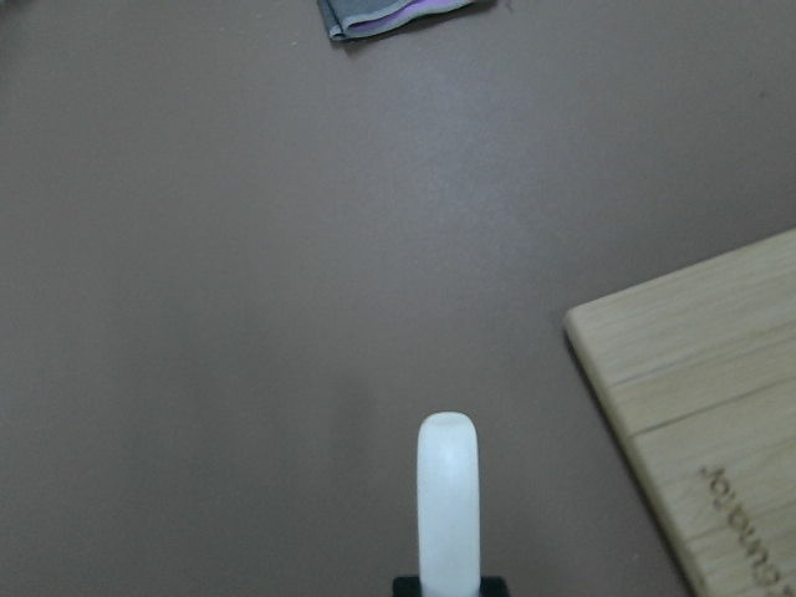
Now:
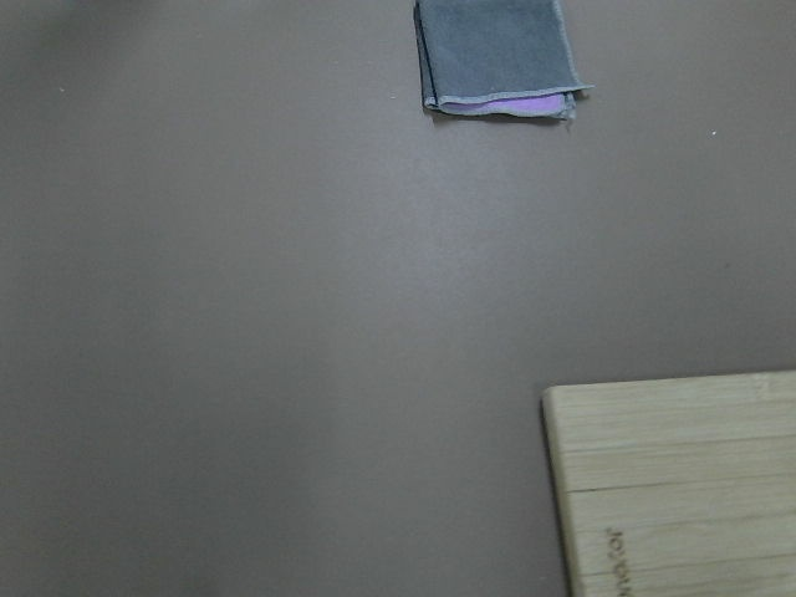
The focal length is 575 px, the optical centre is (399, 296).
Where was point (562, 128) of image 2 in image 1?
[502, 8]
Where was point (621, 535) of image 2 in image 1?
[723, 473]
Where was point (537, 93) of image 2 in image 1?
out of view
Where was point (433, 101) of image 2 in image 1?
[338, 29]
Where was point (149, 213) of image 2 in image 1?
[56, 262]
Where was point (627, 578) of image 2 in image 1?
[751, 529]
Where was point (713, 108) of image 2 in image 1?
out of view
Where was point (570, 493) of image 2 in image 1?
[636, 436]
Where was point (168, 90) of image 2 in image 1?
[50, 125]
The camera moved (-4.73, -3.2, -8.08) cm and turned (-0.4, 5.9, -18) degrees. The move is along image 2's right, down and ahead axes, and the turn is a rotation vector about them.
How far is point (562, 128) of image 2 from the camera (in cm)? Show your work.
Same point in image 1: (502, 8)
Lens distortion: small
With the camera's turn undone = (502, 8) rotated by (0.4, -5.9, 18) degrees = (526, 45)
Disparity in y = 45 − 128 = -83 px
Pixels from centre = 45 − 296 = -251 px
Depth = (focal length × move down − pixels from centre × move ahead) / disparity = (575 × (-3.2) − (-251) × (-8.08)) / (-83) = (-1840 − 2028.08) / (-83) = -3868.08 / (-83) = 46.6 cm
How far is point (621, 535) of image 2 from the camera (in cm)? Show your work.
Same point in image 1: (723, 473)
Lens distortion: small
With the camera's turn undone = (723, 473) rotated by (0.4, -5.9, 18) degrees = (584, 539)
Disparity in x = 584 − 621 = -37 px
Pixels from centre = 584 − 399 = 185 px
Depth = (focal length × move right − pixels from centre × move ahead) / disparity = (575 × (-4.73) − 185 × (-8.08)) / (-37) = (-2719.75 − (-1494.8)) / (-37) = -1224.95 / (-37) = 33.1 cm
